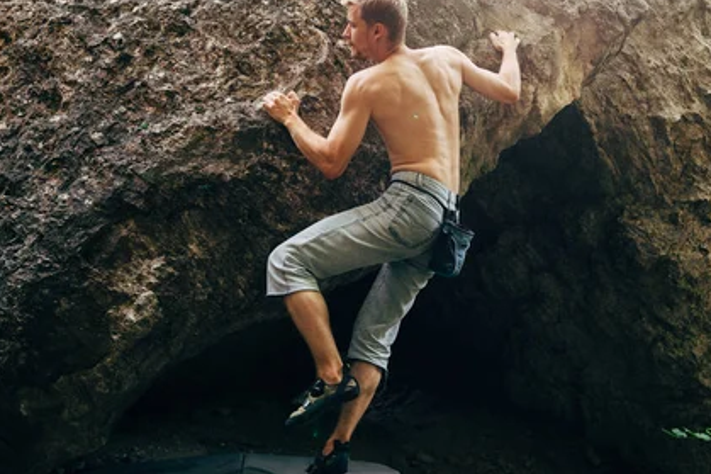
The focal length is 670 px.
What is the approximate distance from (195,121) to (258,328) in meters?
3.08

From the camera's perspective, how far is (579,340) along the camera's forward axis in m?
5.23

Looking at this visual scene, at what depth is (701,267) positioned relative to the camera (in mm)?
4532

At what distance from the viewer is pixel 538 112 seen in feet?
13.5

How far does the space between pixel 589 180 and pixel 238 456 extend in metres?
3.08

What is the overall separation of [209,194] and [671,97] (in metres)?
3.42

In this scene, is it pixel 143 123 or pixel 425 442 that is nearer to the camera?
pixel 143 123

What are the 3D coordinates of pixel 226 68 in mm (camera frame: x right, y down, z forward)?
(-632, -826, 3305)

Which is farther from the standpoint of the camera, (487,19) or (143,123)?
(487,19)

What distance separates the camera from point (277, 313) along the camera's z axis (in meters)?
3.59

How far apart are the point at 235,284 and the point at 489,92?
66.3 inches

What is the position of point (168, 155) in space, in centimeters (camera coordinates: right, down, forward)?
(-86, -38, 314)

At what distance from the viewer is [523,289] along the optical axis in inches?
215

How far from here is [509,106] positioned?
400 cm

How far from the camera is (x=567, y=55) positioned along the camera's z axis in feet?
13.9

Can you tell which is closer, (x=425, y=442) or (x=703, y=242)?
(x=703, y=242)

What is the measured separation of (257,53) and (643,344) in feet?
11.0

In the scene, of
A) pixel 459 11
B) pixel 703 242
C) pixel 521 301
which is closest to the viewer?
pixel 459 11

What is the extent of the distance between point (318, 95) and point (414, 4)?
85cm

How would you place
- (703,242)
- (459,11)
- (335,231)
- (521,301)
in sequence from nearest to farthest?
1. (335,231)
2. (459,11)
3. (703,242)
4. (521,301)

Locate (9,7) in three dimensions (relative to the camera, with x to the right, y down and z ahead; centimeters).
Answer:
(-177, -117, 348)

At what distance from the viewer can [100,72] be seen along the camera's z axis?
10.7 feet

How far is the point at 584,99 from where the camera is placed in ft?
15.4
